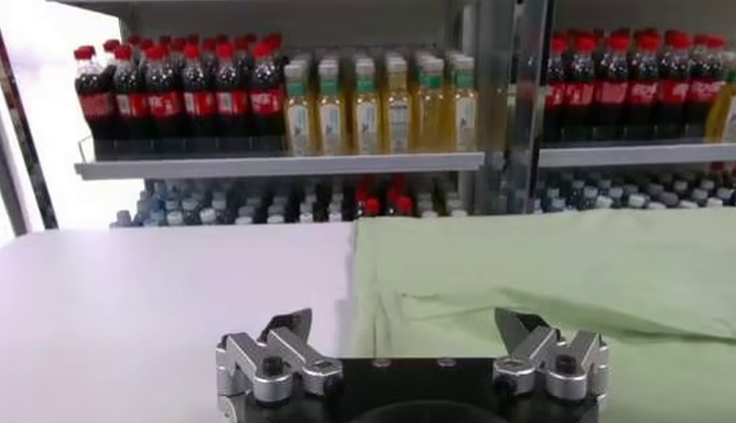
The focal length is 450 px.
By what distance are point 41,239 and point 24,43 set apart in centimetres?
143.3

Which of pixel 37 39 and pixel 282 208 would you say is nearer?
pixel 282 208

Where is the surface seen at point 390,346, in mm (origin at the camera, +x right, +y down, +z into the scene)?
(15, 88, 290)

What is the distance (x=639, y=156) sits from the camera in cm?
99.5

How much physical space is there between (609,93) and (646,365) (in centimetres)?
86.5

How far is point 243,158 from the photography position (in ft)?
3.200

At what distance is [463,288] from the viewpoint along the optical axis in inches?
13.79

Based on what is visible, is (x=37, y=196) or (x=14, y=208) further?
(x=14, y=208)

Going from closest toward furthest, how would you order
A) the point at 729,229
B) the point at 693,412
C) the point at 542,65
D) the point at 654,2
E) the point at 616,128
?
the point at 693,412 → the point at 729,229 → the point at 542,65 → the point at 616,128 → the point at 654,2

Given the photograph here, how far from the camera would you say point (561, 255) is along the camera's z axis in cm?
39.7

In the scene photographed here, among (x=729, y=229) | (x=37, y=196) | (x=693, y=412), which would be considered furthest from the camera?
(x=37, y=196)

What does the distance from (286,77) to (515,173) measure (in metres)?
0.518

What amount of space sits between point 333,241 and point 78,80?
81.9 centimetres

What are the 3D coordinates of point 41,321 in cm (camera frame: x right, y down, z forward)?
(-23.7, 8.0, 32.5)

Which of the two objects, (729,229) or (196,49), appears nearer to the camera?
(729,229)

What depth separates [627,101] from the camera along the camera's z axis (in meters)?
0.978

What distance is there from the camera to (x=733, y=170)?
118.6 centimetres

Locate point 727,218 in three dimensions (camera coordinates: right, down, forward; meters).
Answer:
(0.380, 0.008, 0.458)

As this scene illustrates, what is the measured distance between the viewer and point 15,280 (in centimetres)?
37.7

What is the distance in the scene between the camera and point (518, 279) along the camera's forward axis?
1.185ft

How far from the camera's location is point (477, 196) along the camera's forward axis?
3.460 feet

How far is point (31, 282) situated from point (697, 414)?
1.580 ft

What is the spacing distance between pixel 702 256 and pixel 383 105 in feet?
2.301
